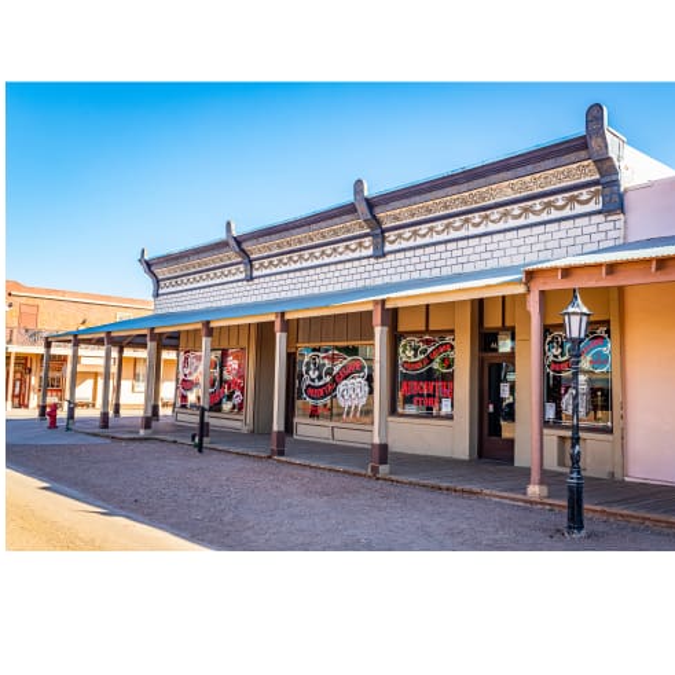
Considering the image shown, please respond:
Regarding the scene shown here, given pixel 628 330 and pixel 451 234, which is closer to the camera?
pixel 628 330

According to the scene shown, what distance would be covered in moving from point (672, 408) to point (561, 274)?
9.78 feet

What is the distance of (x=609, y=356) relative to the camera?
11.0m

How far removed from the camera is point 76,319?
38.8m

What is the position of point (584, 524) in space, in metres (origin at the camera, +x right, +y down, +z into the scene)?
(2.72, 2.05, 7.84)

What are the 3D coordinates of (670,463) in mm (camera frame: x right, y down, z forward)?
(4722, 1796, 10071)

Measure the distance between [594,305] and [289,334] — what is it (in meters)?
8.74

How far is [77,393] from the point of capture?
33789 mm

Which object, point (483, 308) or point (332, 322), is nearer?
point (483, 308)

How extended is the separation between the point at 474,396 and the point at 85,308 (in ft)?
100

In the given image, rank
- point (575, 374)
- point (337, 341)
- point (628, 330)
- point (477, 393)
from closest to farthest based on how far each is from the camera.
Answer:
point (575, 374), point (628, 330), point (477, 393), point (337, 341)

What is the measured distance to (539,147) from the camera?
1165 centimetres

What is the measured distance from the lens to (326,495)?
9.66 meters

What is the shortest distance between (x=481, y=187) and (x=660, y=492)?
242 inches

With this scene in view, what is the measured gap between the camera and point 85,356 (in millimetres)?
34232

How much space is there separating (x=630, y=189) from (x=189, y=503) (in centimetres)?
787

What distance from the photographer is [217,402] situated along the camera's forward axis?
20936 millimetres

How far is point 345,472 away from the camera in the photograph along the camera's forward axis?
460 inches

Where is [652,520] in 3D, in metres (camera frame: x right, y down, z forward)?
(3.44, 2.00, 7.77)

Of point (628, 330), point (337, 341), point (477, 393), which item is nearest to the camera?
point (628, 330)

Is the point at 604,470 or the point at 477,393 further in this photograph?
the point at 477,393

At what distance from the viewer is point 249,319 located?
1443 centimetres

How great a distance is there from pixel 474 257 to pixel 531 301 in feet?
13.1
